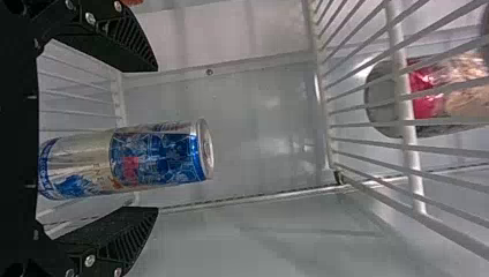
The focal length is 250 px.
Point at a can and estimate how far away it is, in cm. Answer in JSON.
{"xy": [150, 156], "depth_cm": 18.5}
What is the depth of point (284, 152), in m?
0.354
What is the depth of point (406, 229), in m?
0.191
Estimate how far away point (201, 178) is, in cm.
19.5
